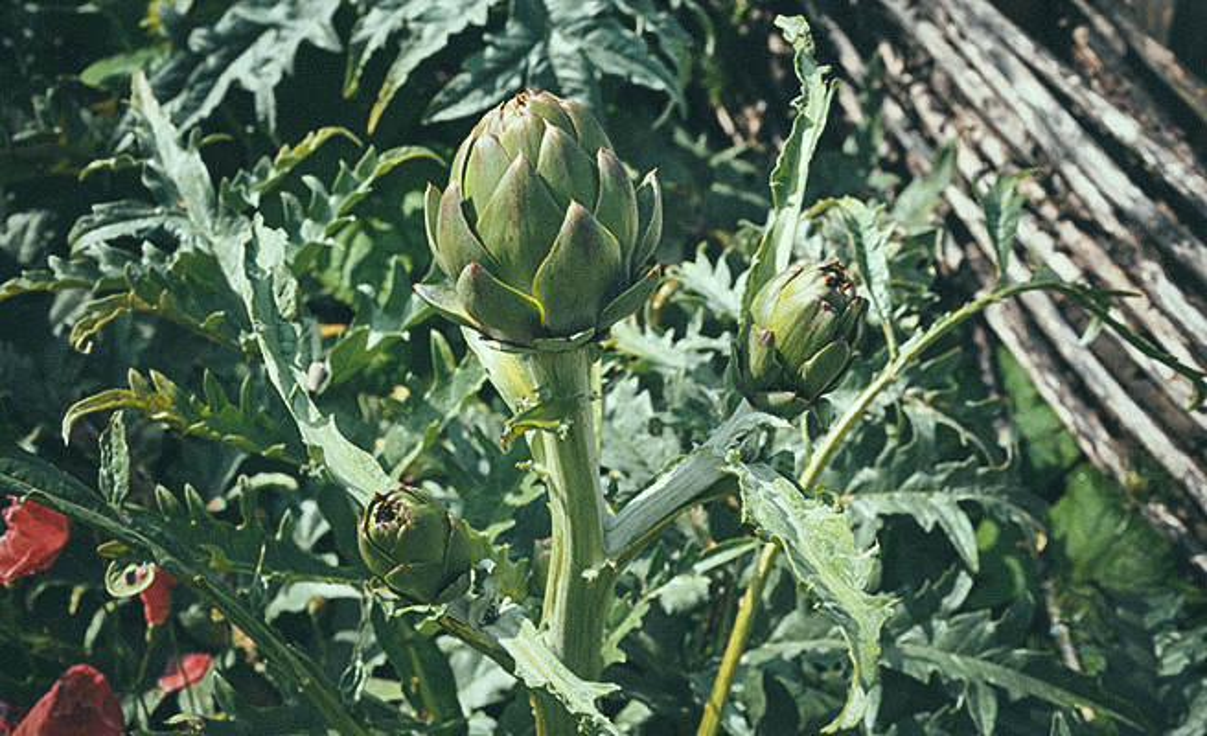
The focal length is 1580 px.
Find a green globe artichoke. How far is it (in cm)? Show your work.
Pixel: (541, 227)
Opposite edges: (530, 92), (551, 348)
Size in the image = √((551 - 530)² + (348 - 92)²) = 257 px
Actual size ≈ 9.6 cm
Distance from the camera = focal length × actual size / size in the image = 1580 × 9.6 / 257 = 59.0 cm
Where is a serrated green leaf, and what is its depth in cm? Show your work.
Pixel: (793, 161)
Opposite edges: (746, 304), (804, 21)
Size in the image = √((804 - 746)² + (304 - 21)²) = 289 px
Actual size ≈ 12.6 cm
Distance from the camera = focal length × actual size / size in the image = 1580 × 12.6 / 289 = 68.9 cm
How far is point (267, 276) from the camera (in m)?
0.731
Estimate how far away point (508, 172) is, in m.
0.576
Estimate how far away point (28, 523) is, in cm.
80.2
